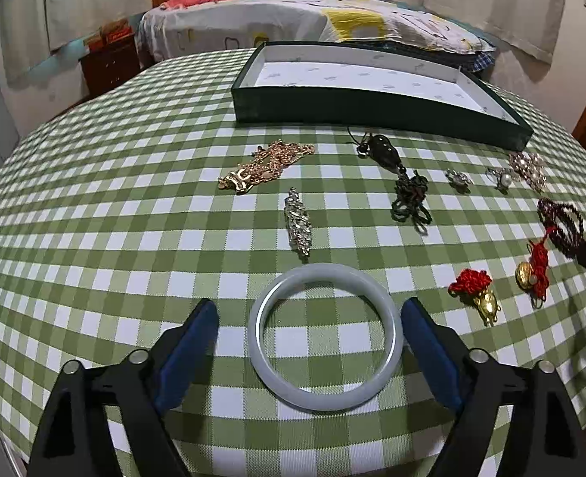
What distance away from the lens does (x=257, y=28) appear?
0.58 m

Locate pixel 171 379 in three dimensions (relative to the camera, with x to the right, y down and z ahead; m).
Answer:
(-0.039, 0.044, 0.069)

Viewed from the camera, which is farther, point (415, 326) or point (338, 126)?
point (338, 126)

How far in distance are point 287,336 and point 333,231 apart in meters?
0.07

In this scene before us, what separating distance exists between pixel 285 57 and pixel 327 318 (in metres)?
0.38

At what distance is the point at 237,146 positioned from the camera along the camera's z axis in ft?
0.66

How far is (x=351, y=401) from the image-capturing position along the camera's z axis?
9.2 centimetres

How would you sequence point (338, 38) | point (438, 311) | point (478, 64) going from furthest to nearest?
point (478, 64), point (338, 38), point (438, 311)

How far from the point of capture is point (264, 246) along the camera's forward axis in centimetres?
14.5

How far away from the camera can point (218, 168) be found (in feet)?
0.60

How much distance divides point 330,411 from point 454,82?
487 millimetres

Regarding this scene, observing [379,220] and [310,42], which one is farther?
[310,42]

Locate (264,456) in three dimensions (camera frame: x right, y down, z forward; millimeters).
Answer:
(-14, 90, 82)

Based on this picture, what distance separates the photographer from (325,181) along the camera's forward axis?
17.6 centimetres

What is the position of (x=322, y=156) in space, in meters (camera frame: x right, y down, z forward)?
(0.022, -0.061, 0.192)

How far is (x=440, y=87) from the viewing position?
1.012 ft

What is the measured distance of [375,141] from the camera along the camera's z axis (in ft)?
0.61

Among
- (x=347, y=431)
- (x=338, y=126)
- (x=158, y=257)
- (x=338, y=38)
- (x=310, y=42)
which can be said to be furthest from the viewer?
(x=338, y=38)

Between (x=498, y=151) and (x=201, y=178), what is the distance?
11.65 inches

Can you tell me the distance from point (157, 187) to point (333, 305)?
0.15 meters

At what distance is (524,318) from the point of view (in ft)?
0.36

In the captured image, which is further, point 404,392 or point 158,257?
point 158,257

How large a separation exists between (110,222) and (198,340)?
124 millimetres
